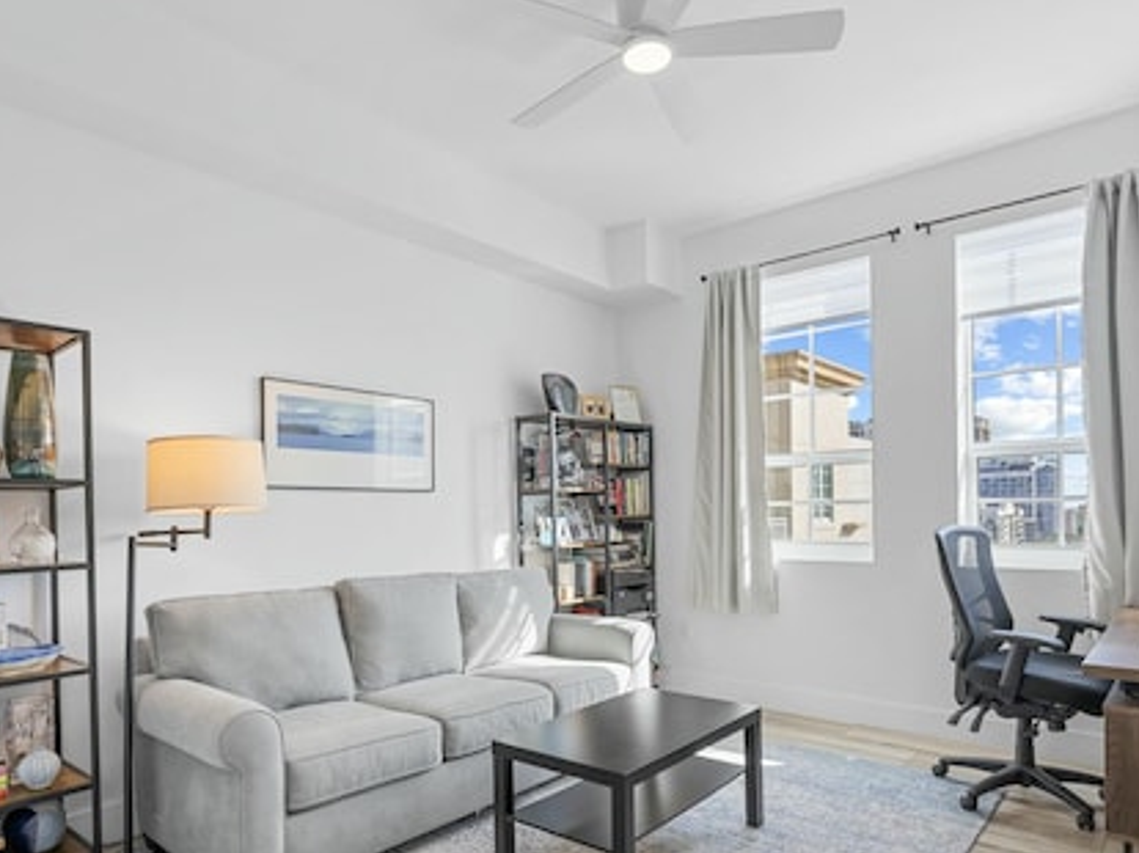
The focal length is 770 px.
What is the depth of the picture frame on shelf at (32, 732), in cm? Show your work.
Edge pixels: (12, 695), (15, 767)
Real span ≈ 23.1 cm
Apparent span = √((15 - 12)² + (767 - 695)²) = 72 px
Depth = focal length × real span / apparent span = 770 × 23.1 / 72 = 247.0 cm
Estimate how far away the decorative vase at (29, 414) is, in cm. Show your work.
Edge pixels: (30, 351), (29, 478)
Real span ≈ 39.5 cm
Apparent span = √((30 - 29)² + (478 - 351)²) = 127 px
Depth = focal length × real span / apparent span = 770 × 39.5 / 127 = 239.5 cm
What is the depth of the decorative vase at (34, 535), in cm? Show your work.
Edge pixels: (31, 505), (31, 565)
Real span ≈ 18.6 cm
Apparent span = 565 - 505 = 60 px
Depth = focal length × real span / apparent span = 770 × 18.6 / 60 = 238.7 cm
